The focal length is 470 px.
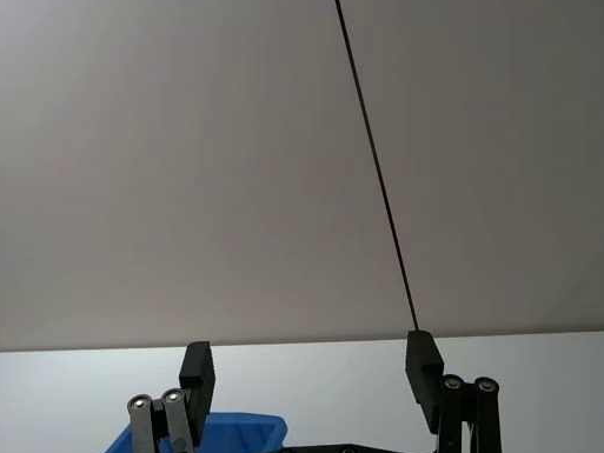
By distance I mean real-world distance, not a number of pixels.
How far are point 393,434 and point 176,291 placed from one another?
40.4 centimetres

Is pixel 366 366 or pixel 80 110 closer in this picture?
pixel 366 366

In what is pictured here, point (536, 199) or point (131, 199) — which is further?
point (131, 199)

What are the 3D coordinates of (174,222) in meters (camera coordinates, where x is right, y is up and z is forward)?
(-0.183, 0.005, 0.666)

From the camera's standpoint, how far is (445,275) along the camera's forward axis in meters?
0.550

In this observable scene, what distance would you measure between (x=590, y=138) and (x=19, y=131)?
74.4cm

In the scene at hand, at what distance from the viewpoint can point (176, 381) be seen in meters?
0.645

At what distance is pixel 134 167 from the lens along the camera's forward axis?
65.0cm

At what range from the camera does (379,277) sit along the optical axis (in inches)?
22.93

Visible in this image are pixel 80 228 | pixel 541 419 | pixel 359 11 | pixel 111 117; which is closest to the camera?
pixel 541 419

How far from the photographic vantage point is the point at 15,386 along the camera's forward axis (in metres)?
0.758

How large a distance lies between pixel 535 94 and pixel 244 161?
331 mm

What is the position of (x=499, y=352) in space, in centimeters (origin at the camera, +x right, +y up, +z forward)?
(22.1, -14.1, 51.6)

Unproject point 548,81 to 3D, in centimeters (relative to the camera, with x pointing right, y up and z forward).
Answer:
(22.9, 13.5, 43.4)

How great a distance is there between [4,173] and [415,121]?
2.129ft

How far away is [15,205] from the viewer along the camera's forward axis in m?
0.759

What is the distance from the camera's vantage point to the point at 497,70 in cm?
44.7

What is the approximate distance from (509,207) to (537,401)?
0.195 metres

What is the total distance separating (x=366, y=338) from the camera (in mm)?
625

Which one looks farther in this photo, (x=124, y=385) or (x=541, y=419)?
(x=124, y=385)

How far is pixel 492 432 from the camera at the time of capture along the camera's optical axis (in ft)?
0.426

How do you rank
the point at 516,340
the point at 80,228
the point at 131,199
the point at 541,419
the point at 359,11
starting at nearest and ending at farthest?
1. the point at 541,419
2. the point at 359,11
3. the point at 516,340
4. the point at 131,199
5. the point at 80,228
